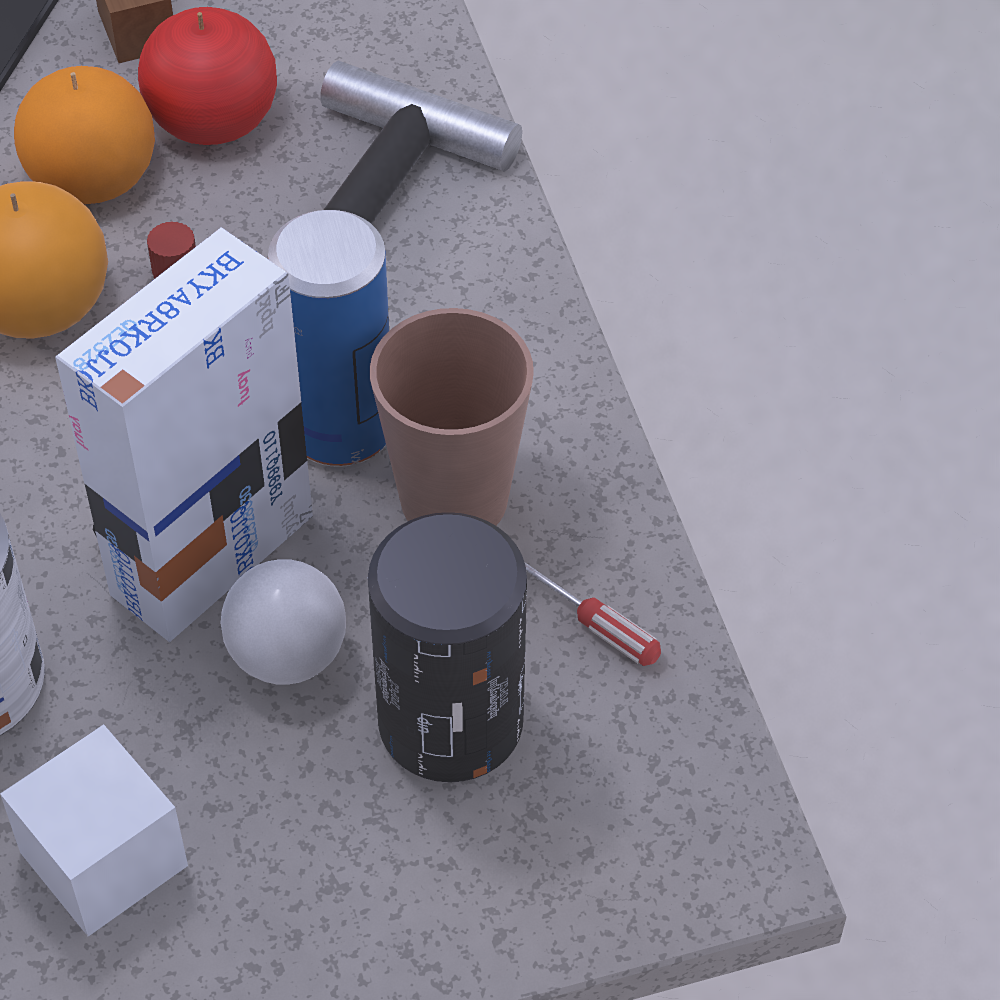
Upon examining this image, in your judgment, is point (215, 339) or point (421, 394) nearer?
point (215, 339)

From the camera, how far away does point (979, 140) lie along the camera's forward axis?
2.343 meters

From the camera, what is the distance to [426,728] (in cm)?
101.6

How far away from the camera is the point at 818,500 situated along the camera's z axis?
2080mm

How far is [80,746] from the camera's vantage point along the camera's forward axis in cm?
100.5

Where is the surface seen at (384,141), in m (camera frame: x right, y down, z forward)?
(-0.062, -0.191, 1.257)

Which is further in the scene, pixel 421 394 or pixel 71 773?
pixel 421 394

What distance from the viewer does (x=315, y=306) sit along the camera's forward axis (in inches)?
41.70

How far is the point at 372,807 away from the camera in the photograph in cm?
104.8

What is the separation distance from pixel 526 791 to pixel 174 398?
0.779 ft

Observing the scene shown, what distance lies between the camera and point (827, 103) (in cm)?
237.3

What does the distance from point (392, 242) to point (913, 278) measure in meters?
1.086

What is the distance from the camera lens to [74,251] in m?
1.163

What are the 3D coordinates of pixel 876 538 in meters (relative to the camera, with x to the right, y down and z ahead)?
(0.328, 0.034, 2.056)

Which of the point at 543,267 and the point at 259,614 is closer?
the point at 259,614

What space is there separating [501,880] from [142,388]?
0.265 metres

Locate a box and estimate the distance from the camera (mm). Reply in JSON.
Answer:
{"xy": [191, 431], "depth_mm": 1009}

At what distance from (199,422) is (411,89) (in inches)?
13.35

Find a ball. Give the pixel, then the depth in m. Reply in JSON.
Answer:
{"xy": [283, 621], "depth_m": 1.044}
